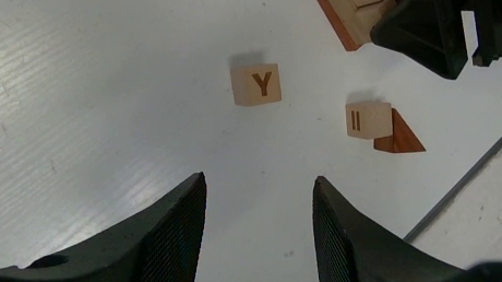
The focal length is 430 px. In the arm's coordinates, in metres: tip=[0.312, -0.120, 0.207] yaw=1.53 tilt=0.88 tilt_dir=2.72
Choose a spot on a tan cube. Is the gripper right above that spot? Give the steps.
Tan cube: at (368, 120)
Going straight down, the gripper lands at: (162, 133)
Offset right in the image ≈ 0.176 m
Offset up in the image ≈ 0.008 m
Image right, in the arm's axes = (cos(yaw), sin(yaw)) = (cos(1.53), sin(1.53)) = (0.041, 0.999)
Image up, in the arm's axes = (-sin(yaw), cos(yaw)) = (-0.999, 0.041)
Move = offset right * image right + offset up * image up = 0.176 * (0.041, 0.999) + 0.008 * (-0.999, 0.041) = (-0.001, 0.176) m
Target = tip + move = (0.312, -0.120) + (-0.001, 0.176) = (0.311, 0.056) m
Distance to move = sqrt((-0.001)^2 + 0.176^2) = 0.176 m
Lined up (within 0.02 m)? 0.176 >= 0.02, so no
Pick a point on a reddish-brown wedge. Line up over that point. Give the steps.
Reddish-brown wedge: at (399, 137)
Going straight down, the gripper lands at: (162, 133)
Offset right in the image ≈ 0.212 m
Offset up in the image ≈ -0.007 m
Image right, in the arm's axes = (cos(yaw), sin(yaw)) = (cos(1.53), sin(1.53)) = (0.041, 0.999)
Image up, in the arm's axes = (-sin(yaw), cos(yaw)) = (-0.999, 0.041)
Move = offset right * image right + offset up * image up = 0.212 * (0.041, 0.999) + (-0.007) * (-0.999, 0.041) = (0.016, 0.212) m
Target = tip + move = (0.312, -0.120) + (0.016, 0.212) = (0.328, 0.092) m
Distance to move = sqrt(0.016^2 + 0.212^2) = 0.213 m
Lined up before moving (within 0.02 m)? 0.213 >= 0.02, so no
